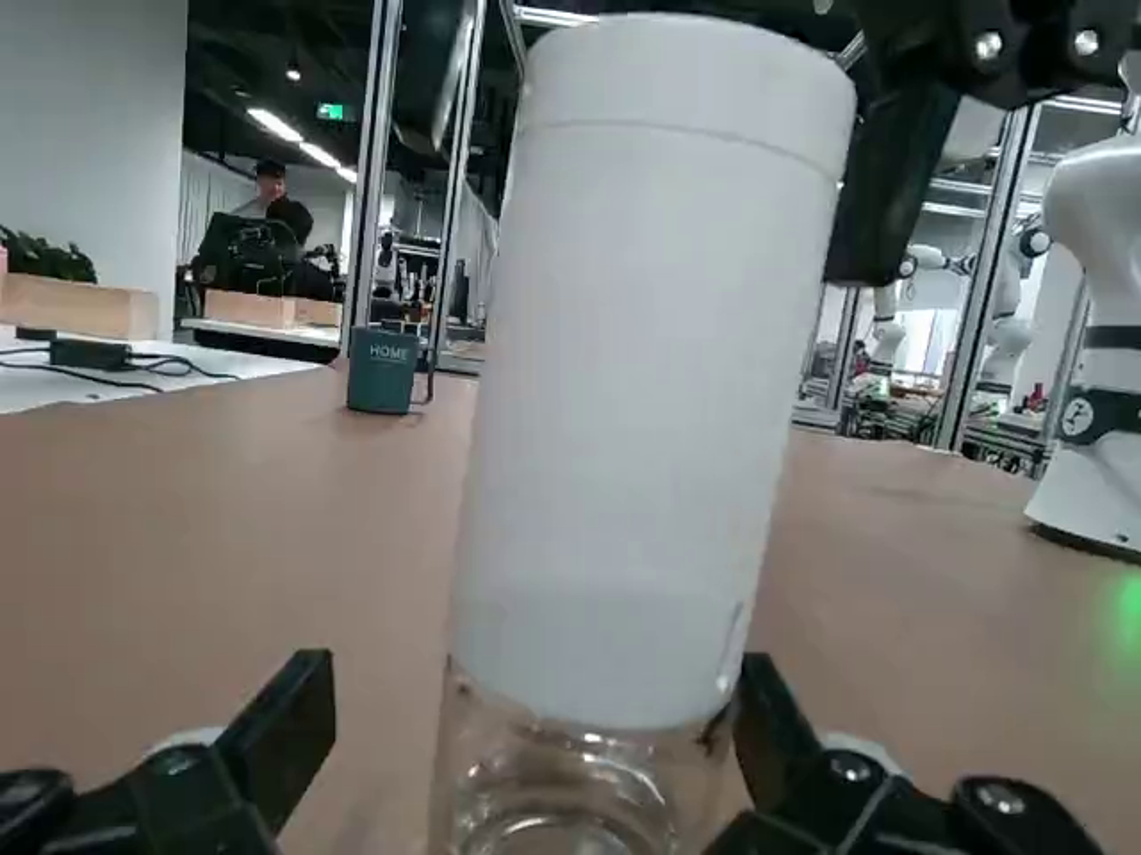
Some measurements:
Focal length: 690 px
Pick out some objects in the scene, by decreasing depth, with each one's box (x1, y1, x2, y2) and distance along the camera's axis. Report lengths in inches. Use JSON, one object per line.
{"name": "wooden box", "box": [203, 289, 296, 330], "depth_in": 86.1}
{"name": "wooden box", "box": [0, 273, 159, 340], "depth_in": 48.3}
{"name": "black power adapter", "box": [50, 338, 132, 372], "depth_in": 36.4}
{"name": "dark green box", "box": [348, 328, 419, 415], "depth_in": 32.3}

